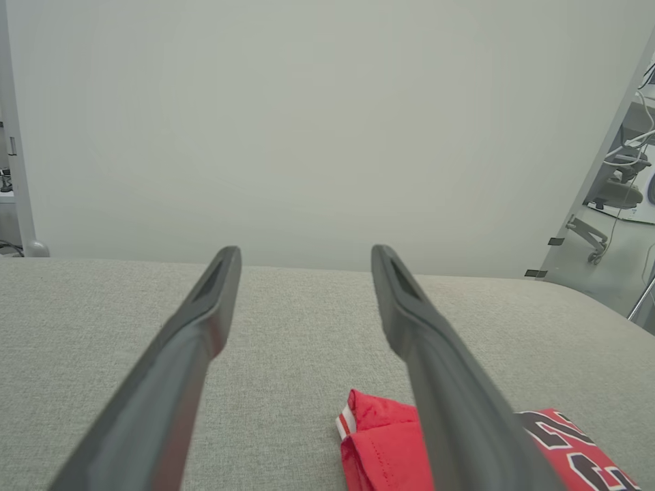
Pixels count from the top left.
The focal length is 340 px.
The camera sees the spot at pixel (526, 85) at a depth of 67.6 centimetres.
The camera sees the spot at pixel (212, 230) at a depth of 68.2 centimetres.
The camera sees the spot at pixel (454, 28) at a depth of 60.1 centimetres.
The camera sees the spot at pixel (291, 56) at a depth of 56.6 centimetres.
